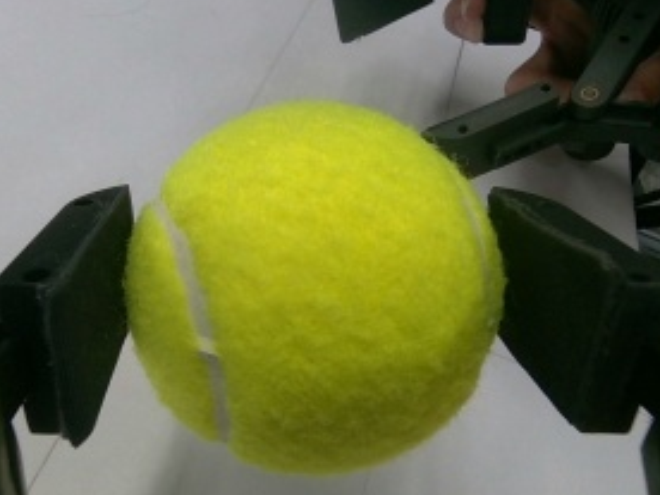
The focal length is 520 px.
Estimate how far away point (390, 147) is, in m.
0.070
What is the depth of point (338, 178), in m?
0.065
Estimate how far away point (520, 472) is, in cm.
17.7
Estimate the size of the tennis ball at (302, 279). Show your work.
True size ≈ 5.3 cm
Opposite edges: (173, 170), (456, 410)
Apparent size = √((456 - 173)² + (410 - 170)²) = 371 px
